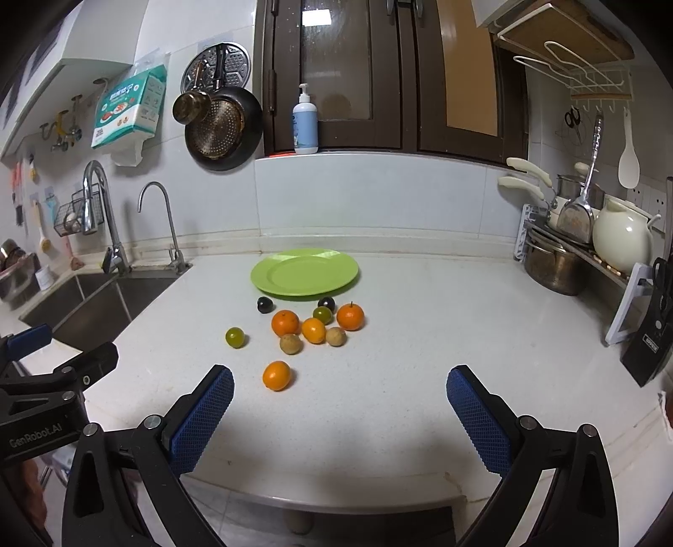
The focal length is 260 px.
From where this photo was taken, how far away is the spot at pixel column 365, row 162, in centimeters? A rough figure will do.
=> 54 cm
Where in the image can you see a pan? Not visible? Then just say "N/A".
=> column 222, row 126
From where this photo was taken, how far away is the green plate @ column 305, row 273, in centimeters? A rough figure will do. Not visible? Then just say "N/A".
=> 52 cm
